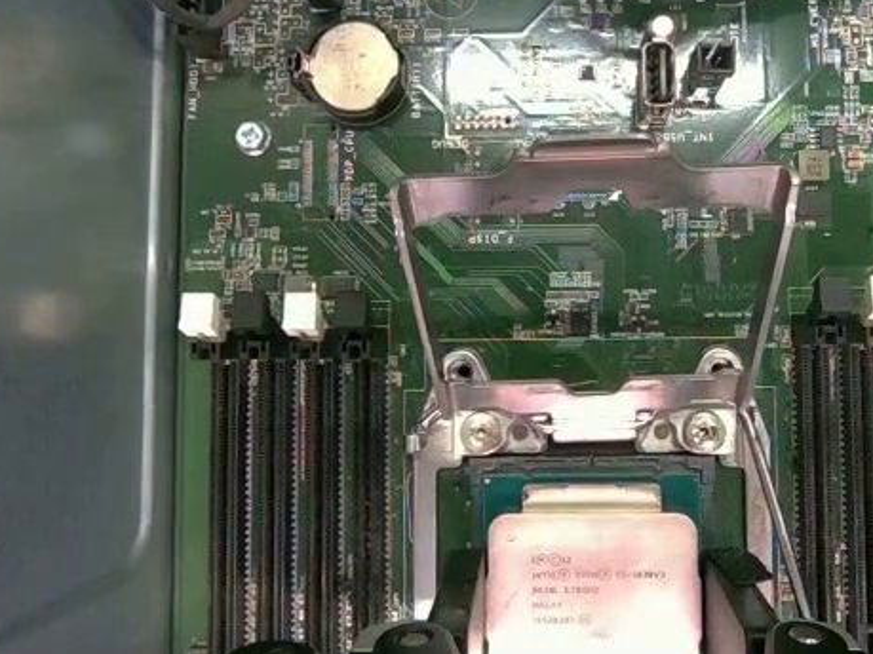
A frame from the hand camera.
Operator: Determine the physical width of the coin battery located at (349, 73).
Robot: I'd estimate 2.3 centimeters.
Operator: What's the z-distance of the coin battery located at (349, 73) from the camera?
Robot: Around 16.2 centimeters.
